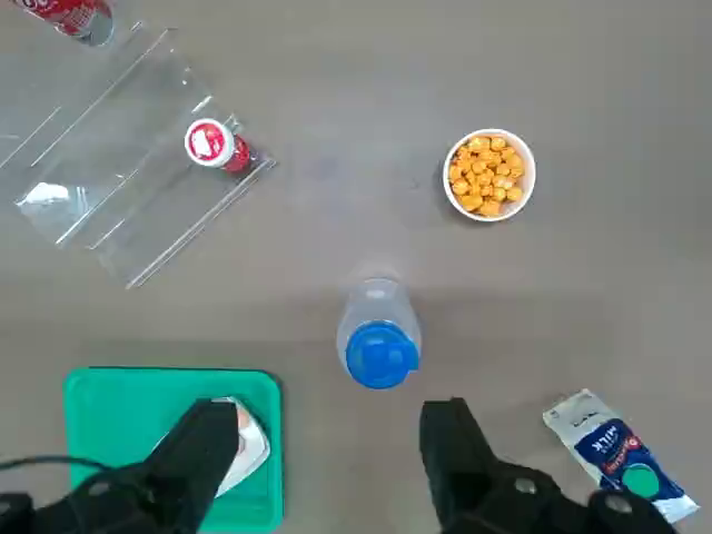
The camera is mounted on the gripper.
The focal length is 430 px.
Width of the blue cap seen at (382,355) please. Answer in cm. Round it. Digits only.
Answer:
6
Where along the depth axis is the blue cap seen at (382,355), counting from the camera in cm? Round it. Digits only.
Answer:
39
